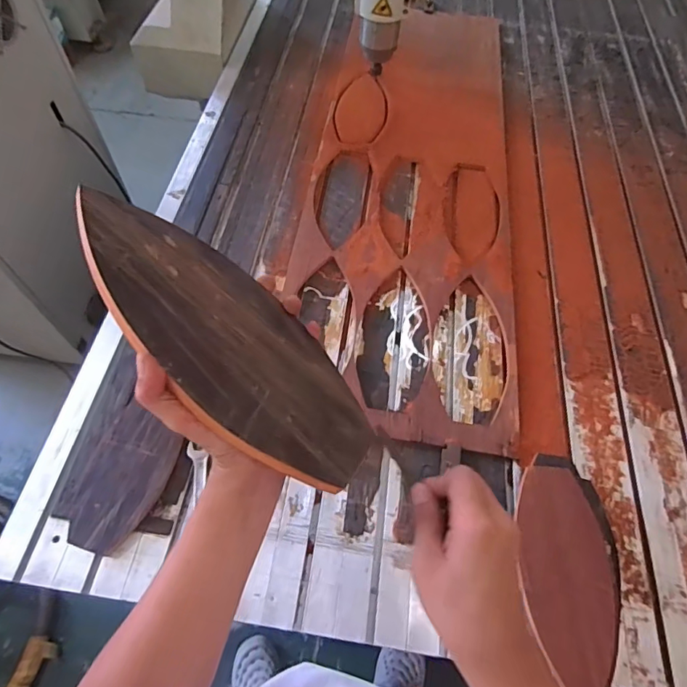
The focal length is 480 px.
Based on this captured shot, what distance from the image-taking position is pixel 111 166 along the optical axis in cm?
148.2

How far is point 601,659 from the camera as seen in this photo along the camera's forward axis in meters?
0.633

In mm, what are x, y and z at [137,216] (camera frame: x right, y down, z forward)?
(-163, -101, 372)

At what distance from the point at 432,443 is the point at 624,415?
1.145 ft

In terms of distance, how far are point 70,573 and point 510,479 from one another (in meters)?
0.675

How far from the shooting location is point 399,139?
1.162m

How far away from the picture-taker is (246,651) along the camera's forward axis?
1.256m

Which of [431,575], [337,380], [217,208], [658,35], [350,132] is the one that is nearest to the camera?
[431,575]

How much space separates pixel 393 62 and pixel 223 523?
134.0 centimetres

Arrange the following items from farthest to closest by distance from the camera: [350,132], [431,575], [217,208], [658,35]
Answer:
1. [658,35]
2. [350,132]
3. [217,208]
4. [431,575]

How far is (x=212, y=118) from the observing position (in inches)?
47.16

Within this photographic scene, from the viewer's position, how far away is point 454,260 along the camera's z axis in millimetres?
979

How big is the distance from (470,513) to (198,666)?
0.741ft

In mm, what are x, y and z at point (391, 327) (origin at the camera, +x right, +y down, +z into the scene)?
(93, -34, 921)

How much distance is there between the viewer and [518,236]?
3.356 ft

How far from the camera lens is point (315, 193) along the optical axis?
3.511ft

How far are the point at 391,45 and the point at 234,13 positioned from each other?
0.506m

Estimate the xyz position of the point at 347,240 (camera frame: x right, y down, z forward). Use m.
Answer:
(0.009, -0.222, 1.001)

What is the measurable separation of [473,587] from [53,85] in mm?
1455

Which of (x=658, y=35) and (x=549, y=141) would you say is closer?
(x=549, y=141)

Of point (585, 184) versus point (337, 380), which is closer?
point (337, 380)

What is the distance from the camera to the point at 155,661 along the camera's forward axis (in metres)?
0.338

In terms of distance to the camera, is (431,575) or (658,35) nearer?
(431,575)
